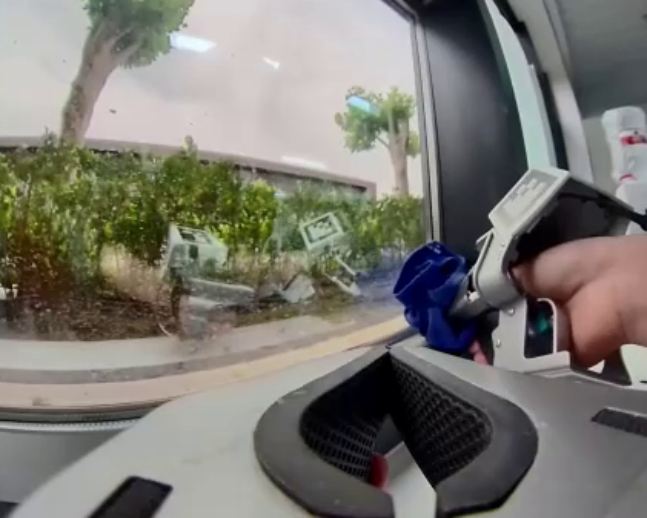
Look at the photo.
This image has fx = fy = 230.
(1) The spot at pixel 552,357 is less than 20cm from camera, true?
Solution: Yep
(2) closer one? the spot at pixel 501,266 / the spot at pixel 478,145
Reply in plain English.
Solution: Comparing the spot at pixel 501,266 with the spot at pixel 478,145, the nearer to the camera is the spot at pixel 501,266.
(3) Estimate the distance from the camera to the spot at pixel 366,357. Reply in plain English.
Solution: The depth of the spot at pixel 366,357 is 10.0cm.
